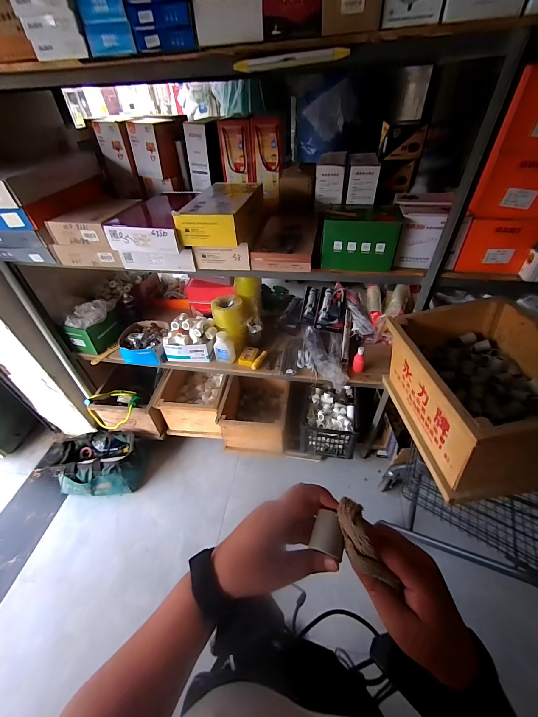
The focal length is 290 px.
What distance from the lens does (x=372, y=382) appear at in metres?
1.198

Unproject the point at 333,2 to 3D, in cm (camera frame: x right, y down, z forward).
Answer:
(11.6, -64.1, 52.9)

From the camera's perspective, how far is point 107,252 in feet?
3.044

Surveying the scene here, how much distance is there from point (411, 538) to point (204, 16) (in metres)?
1.600

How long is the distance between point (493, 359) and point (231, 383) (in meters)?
1.088

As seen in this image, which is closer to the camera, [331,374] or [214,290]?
[331,374]

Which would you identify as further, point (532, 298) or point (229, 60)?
point (532, 298)

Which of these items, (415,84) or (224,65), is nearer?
(224,65)

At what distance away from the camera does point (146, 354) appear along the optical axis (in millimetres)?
1279

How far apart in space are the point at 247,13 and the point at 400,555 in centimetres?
90.0

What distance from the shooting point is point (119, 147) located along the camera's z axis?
1.095m

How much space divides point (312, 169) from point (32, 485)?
203.2 centimetres

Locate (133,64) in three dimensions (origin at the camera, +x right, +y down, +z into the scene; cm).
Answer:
(-29.5, -64.1, 64.0)

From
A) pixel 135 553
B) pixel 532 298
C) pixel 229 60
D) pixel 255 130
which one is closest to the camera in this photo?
pixel 229 60

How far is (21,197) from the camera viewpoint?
0.828 metres

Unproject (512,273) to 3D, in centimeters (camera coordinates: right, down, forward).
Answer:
(67.6, -23.5, 81.6)

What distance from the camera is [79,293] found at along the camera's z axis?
4.560 ft

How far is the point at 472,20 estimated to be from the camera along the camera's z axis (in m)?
0.520

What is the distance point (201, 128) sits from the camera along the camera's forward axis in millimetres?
1056

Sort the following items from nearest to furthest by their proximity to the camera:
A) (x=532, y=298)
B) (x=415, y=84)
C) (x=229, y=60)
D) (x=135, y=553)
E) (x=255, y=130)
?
(x=229, y=60), (x=255, y=130), (x=135, y=553), (x=532, y=298), (x=415, y=84)

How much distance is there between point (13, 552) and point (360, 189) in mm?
2162

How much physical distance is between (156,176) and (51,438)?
161.0 centimetres

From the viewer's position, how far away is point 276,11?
0.549 metres
